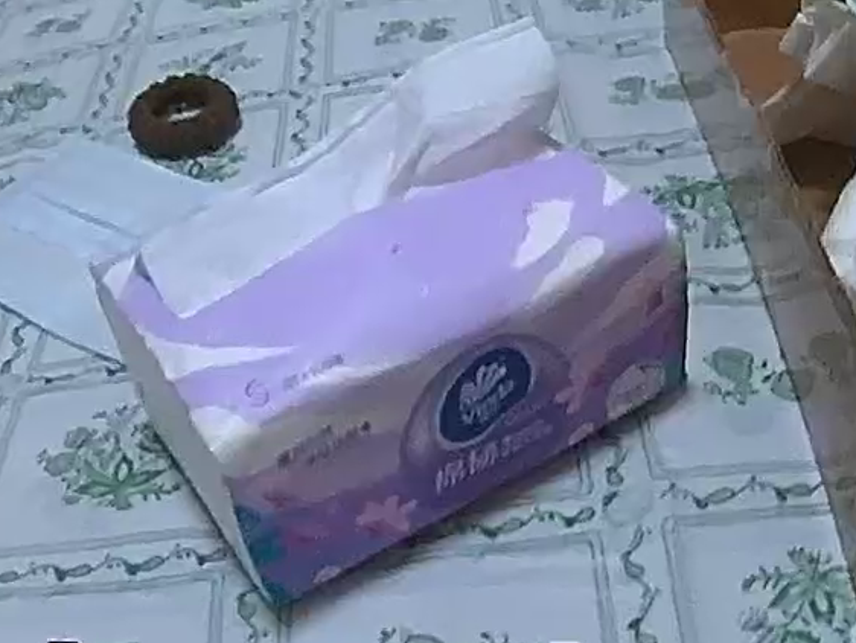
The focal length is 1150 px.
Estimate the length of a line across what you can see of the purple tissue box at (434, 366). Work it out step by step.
Actual span ≈ 7.8 cm
Edge pixels: (354, 217), (499, 486)
Span in pixels = √((499 − 354)² + (486 − 217)²) = 306 px
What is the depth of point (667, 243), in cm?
27.9
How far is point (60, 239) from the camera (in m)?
0.450
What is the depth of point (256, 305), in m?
0.274
